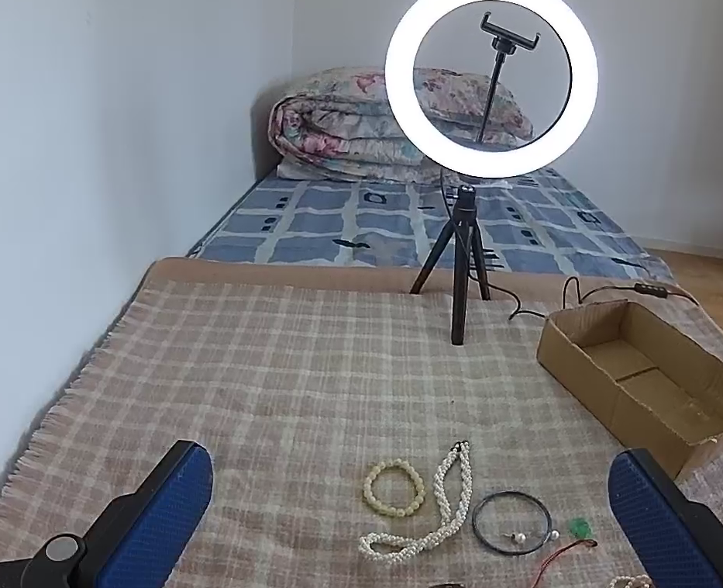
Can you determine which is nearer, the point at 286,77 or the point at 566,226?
the point at 566,226

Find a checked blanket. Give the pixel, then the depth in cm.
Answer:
[281, 413], 48.2 cm

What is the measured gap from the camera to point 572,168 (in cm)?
175.6

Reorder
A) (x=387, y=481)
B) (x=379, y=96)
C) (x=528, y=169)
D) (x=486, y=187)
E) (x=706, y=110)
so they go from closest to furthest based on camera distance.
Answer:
(x=387, y=481) < (x=528, y=169) < (x=379, y=96) < (x=486, y=187) < (x=706, y=110)

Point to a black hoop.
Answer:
[511,523]

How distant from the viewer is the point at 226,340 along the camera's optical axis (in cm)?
59.4

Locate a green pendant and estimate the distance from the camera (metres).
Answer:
(580, 530), 0.347 metres

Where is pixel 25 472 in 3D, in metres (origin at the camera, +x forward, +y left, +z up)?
(0.368, 0.343, -0.171)

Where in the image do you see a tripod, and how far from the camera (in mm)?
[460,268], 615 mm

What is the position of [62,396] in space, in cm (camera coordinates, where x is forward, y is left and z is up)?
(46.6, 34.9, -11.3)

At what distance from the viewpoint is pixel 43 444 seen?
1.316 feet

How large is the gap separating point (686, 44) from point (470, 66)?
3.083 feet

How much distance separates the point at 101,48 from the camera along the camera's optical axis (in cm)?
50.5

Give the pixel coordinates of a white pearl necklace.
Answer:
[444,510]

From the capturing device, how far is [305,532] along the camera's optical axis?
1.171 ft

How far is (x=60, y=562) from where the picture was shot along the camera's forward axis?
0.06 meters

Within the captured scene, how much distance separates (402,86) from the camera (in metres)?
0.52

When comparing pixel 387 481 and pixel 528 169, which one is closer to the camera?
pixel 387 481

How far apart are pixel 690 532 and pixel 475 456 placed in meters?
0.39

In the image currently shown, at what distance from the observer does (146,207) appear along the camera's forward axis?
0.71 meters

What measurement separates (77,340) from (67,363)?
0.113 ft

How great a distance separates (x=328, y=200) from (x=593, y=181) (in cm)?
120.8

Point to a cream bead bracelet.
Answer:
(394, 484)
